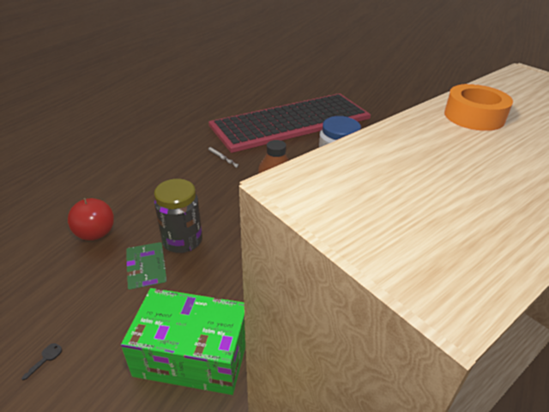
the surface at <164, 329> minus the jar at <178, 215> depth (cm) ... -13.3
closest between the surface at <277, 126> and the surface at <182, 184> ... surface at <182, 184>
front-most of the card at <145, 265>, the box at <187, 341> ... box
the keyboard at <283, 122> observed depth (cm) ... 97.2
